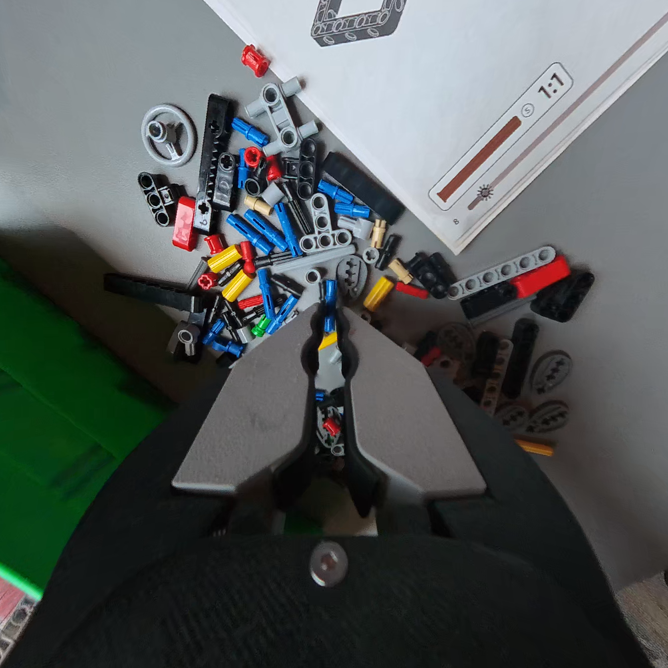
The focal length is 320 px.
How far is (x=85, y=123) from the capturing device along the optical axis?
0.473ft

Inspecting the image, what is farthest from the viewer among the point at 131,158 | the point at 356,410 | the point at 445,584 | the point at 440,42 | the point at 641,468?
the point at 641,468

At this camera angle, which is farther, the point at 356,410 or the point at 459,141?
the point at 459,141

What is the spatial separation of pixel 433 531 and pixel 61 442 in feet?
0.462

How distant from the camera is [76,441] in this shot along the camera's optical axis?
129 mm

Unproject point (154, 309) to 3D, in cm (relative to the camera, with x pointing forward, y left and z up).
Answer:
(16.9, 9.5, 1.3)

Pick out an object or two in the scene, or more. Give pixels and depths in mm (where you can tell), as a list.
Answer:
- grey steering wheel (168, 135): 135 mm
- blue pin (329, 300)
- open instruction booklet (426, 101): 130 mm
- green bin (10, 370): 129 mm
- grey table (52, 59): 137 mm

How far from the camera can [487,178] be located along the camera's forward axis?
0.444ft

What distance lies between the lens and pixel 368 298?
152 mm

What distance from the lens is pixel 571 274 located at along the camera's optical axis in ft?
0.469

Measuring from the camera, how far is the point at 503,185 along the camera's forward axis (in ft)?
0.444

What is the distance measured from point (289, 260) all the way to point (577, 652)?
145 mm

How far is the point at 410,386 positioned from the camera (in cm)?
8.9

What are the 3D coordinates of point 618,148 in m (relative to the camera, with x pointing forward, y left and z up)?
(0.130, -0.113, 0.073)

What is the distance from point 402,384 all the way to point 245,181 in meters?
0.112

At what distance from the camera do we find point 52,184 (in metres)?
0.154

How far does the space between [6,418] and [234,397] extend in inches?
3.91

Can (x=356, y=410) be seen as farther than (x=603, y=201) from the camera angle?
No
